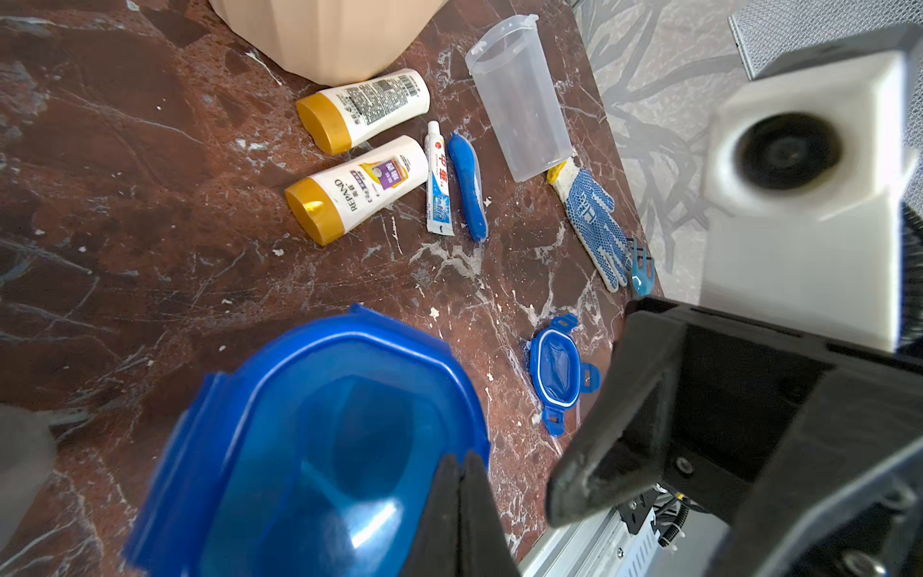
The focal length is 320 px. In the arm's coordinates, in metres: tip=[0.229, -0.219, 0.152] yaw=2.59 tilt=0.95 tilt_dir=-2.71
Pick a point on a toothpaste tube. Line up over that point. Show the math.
Toothpaste tube: pixel (437, 185)
Going straight down, the gripper lands at: (316, 424)
Offset right in the image ~ 0.084 m
Offset up in the image ~ 0.192 m
Image right, in the arm's axes = (cos(yaw), sin(yaw)) = (cos(2.59), sin(2.59)) = (-0.852, 0.524)
Image up, in the arm's axes = (-sin(yaw), cos(yaw)) = (-0.524, -0.852)
Move = offset right * image right + offset up * image up = 0.084 * (-0.852, 0.524) + 0.192 * (-0.524, -0.852) = (-0.172, -0.120) m
Goal = tip + move = (0.229, -0.219) + (-0.172, -0.120) = (0.057, -0.339) m
Length of the move = sqrt((-0.172)**2 + (-0.120)**2) = 0.210 m
Already lined up (within 0.02 m)? 0.210 >= 0.02, so no
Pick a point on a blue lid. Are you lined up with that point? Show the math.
Blue lid: pixel (565, 377)
Going straight down, the gripper lands at: (316, 424)
Offset right in the image ~ 0.272 m
Offset up in the image ~ 0.031 m
Image right, in the arm's axes = (cos(yaw), sin(yaw)) = (cos(2.59), sin(2.59)) = (-0.852, 0.524)
Image up, in the arm's axes = (-sin(yaw), cos(yaw)) = (-0.524, -0.852)
Move = offset right * image right + offset up * image up = 0.272 * (-0.852, 0.524) + 0.031 * (-0.524, -0.852) = (-0.248, 0.116) m
Goal = tip + move = (0.229, -0.219) + (-0.248, 0.116) = (-0.019, -0.103) m
Length of the move = sqrt((-0.248)**2 + 0.116**2) = 0.274 m
Lined up (within 0.02 m)? 0.274 >= 0.02, so no
